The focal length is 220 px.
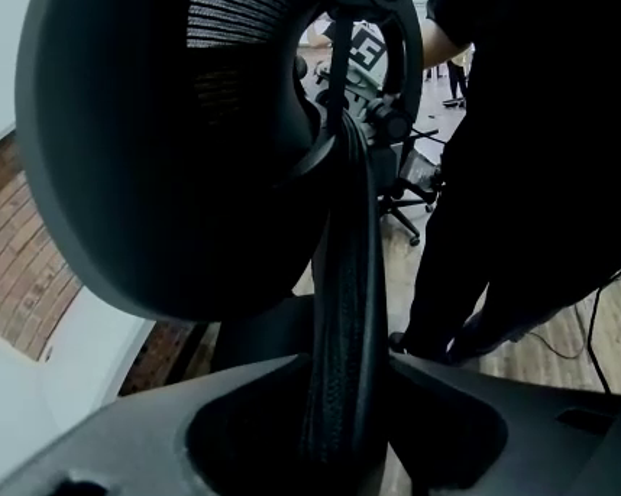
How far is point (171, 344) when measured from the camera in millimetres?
1157

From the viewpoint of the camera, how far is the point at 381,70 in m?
0.281

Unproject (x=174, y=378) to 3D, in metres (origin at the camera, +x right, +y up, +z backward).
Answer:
(-0.833, -0.767, -1.122)

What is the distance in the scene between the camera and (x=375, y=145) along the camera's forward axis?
0.273 m

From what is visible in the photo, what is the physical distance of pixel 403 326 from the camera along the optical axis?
1023 mm

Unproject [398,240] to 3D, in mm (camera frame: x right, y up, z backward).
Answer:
(606, 51, -1424)

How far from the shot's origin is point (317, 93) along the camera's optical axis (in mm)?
319

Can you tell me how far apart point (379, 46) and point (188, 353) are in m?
1.649

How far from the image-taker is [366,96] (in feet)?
1.047

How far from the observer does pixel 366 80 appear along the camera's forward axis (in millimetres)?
300

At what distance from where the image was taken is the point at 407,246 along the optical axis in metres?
1.364

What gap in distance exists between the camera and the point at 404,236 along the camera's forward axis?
1438 mm

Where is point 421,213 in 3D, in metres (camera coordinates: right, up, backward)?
(0.859, 0.274, -1.545)
